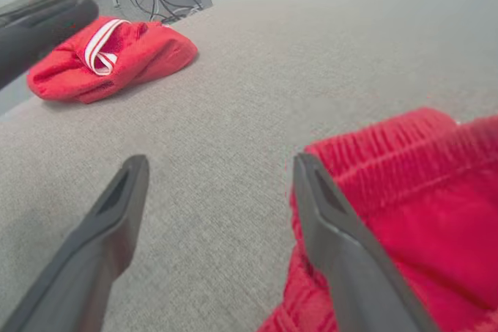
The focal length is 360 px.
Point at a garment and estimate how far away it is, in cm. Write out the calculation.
Location: (119, 53)
Endpoints: (27, 83), (175, 31)
Apparent size = √((175 - 27)² + (83 - 31)²) = 157 px
True size ≈ 16.2 cm
Depth = focal length · true size / apparent size = 360 · 16.2 / 157 = 37.1 cm
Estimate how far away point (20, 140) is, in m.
0.359
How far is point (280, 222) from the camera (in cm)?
19.1
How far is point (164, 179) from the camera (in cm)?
24.3
